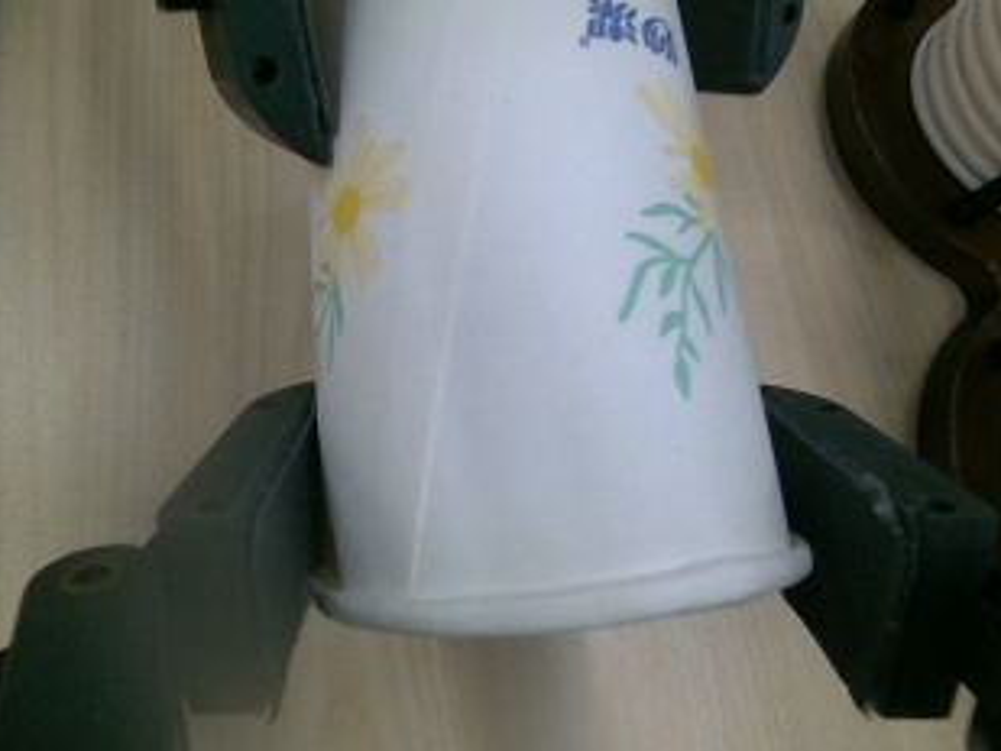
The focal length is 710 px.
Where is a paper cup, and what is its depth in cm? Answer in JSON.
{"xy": [549, 470], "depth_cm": 5.7}
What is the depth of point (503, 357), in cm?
6.0
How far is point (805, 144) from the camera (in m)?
0.190
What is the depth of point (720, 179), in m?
0.184
